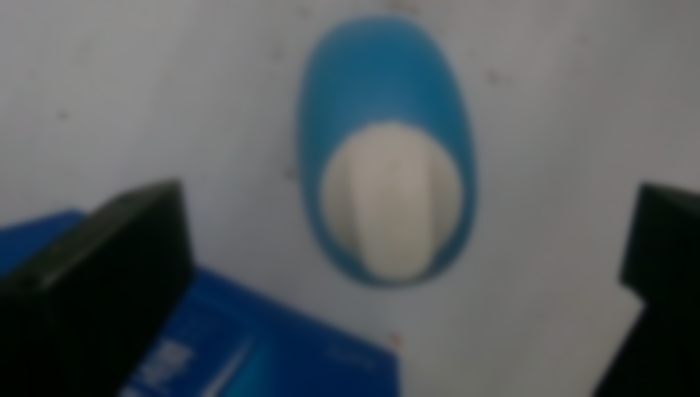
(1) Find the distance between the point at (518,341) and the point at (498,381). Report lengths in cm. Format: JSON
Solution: {"estimate_cm": 3.3}
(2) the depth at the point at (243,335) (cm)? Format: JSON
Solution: {"estimate_cm": 25.4}
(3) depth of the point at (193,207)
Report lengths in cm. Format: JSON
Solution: {"estimate_cm": 30.0}
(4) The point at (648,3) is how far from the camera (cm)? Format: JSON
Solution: {"estimate_cm": 25.9}
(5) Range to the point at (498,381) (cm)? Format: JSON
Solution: {"estimate_cm": 31.1}
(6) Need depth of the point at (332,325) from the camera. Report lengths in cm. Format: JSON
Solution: {"estimate_cm": 31.0}
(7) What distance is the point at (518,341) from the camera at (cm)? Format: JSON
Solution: {"estimate_cm": 30.5}
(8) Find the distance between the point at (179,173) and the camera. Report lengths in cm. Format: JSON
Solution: {"estimate_cm": 29.6}
